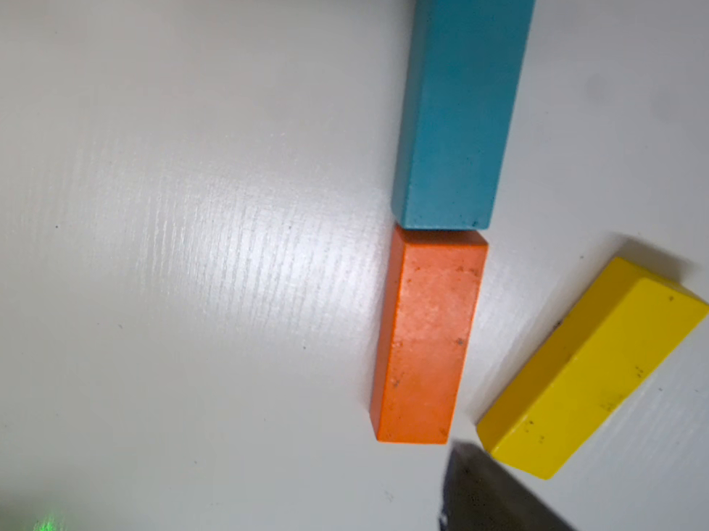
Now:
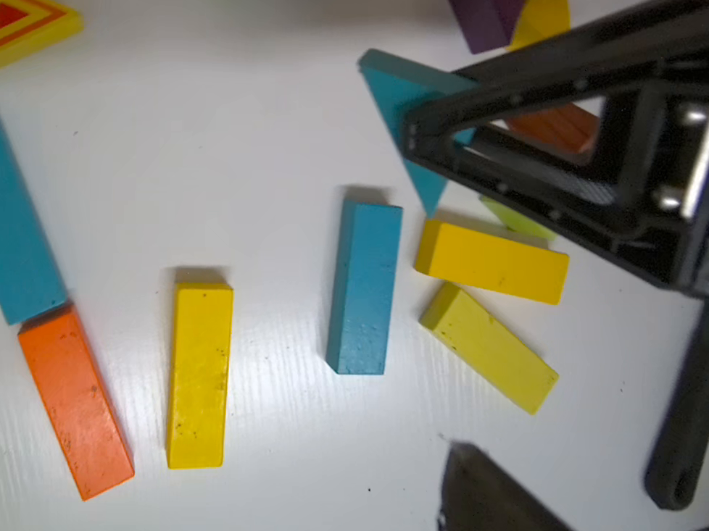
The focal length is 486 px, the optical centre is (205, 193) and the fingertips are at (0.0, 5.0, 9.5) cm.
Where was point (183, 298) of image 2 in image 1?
[639, 289]
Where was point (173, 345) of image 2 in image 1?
[571, 330]
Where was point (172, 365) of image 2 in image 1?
[560, 353]
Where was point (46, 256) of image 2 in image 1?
[495, 163]
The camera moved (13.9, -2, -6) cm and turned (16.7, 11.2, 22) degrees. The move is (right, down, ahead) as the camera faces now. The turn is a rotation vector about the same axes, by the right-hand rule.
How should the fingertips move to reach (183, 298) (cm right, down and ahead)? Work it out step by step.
In image 1: (639, 289)
Lens distortion: small
Corrected for the turn = (639, 289) rotated by (-16.7, -11.2, -22) degrees = (538, 275)
Shift in x = 538 − 183 = 355 px
Pixels from centre = 538 − 205 = 333 px
Depth = (focal length × move right − pixels from centre × move ahead) ÷ shift = (486 × 13.9 − 333 × (-6)) ÷ 355 = (6755.4 − (-1998)) ÷ 355 = 8753.4 ÷ 355 = 24.7 cm
Right of the camera ≈ -1.1 cm
Down from the camera ≈ 5.0 cm
From the fingertips = (right, down, depth) − fingertips = (-1.1, 5.0, 24.7) − (0.0, 5.0, 9.5) = (-1.1, 0.0, 15.2) cm
Between the fingers? no
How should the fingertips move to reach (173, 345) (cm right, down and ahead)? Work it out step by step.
In image 1: (571, 330)
Lens distortion: small
Corrected for the turn = (571, 330) rotated by (-16.7, -11.2, -22) degrees = (511, 336)
Shift in x = 511 − 173 = 338 px
Pixels from centre = 511 − 205 = 306 px
Depth = (focal length × move right − pixels from centre × move ahead) ÷ shift = (486 × 13.9 − 306 × (-6)) ÷ 338 = (6755.4 − (-1836)) ÷ 338 = 8591.4 ÷ 338 = 25.4 cm
Right of the camera ≈ -1.7 cm
Down from the camera ≈ 7.4 cm
From the fingertips = (right, down, depth) − fingertips = (-1.7, 7.4, 25.4) − (0.0, 5.0, 9.5) = (-1.7, 2.4, 15.9) cm
Between the fingers? no
